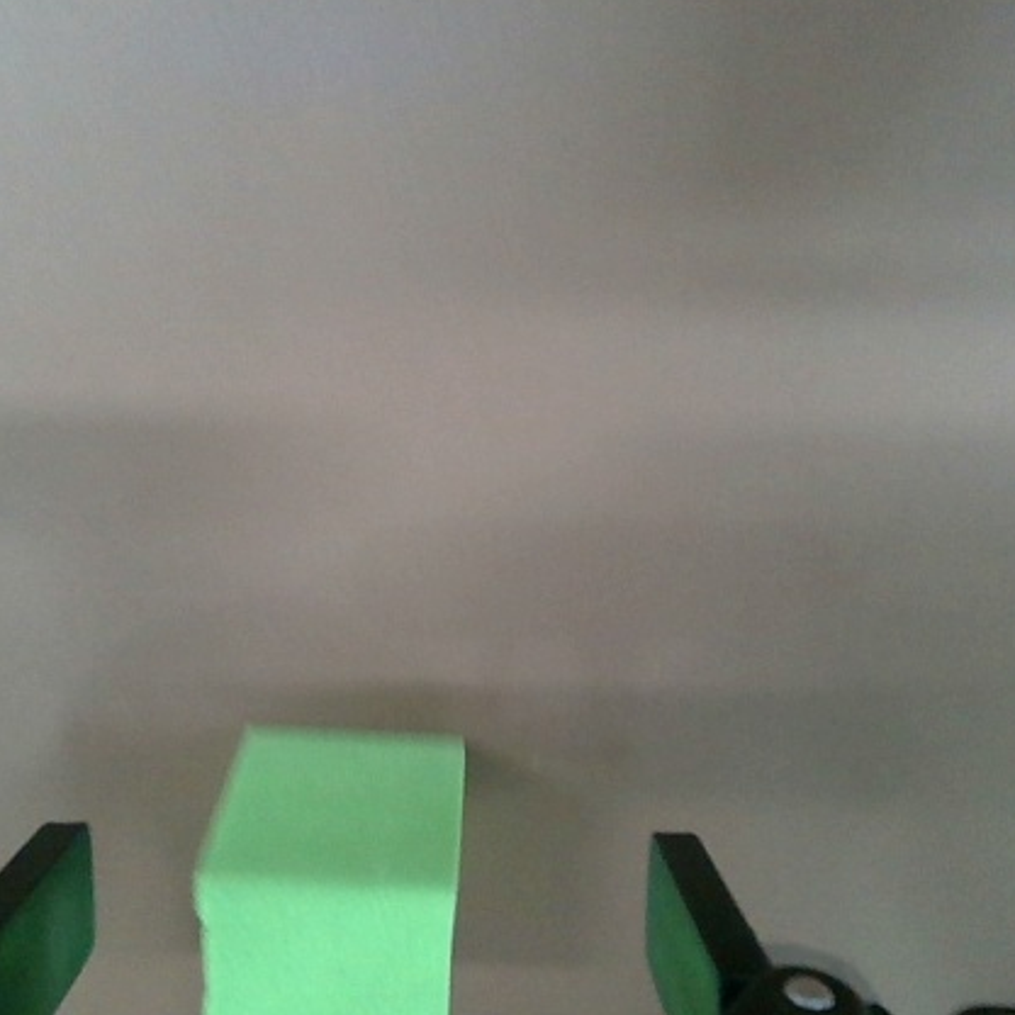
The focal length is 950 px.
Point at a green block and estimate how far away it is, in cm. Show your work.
Location: (332, 896)
Opposite edges: (196, 896), (456, 913)
Size in the image = √((456 - 196)² + (913 - 896)²) = 261 px
True size ≈ 5.6 cm
Distance = focal length × true size / size in the image = 950 × 5.6 / 261 = 20.4 cm
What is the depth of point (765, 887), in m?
0.273
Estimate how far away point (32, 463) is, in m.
0.241
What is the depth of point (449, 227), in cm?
22.2
